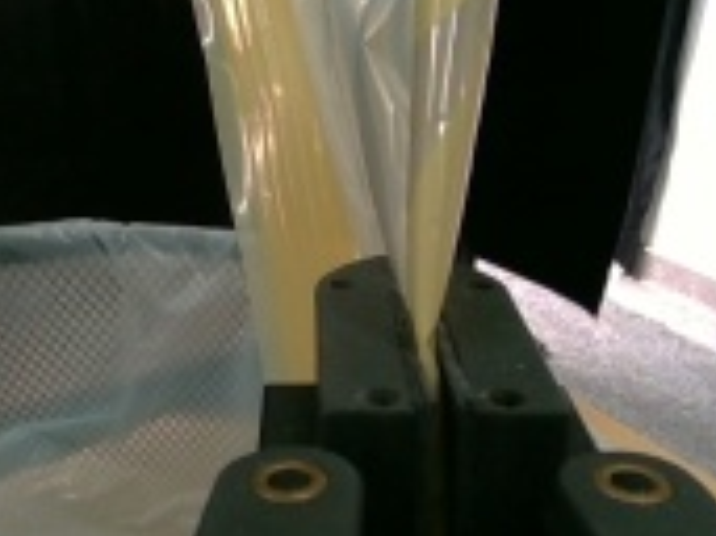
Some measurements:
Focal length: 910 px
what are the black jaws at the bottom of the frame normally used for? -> gripping and holding objects
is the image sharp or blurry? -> blurry, looks low-res
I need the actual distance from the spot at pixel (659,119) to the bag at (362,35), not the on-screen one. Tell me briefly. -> The distance from the spot at pixel (659,119) to the bag at (362,35) is 1904 mm.
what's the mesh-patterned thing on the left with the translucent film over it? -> looks like a lined mesh bin or basket
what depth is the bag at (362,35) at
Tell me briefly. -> Looking through the camera, the bag at (362,35) is about 127 mm away.
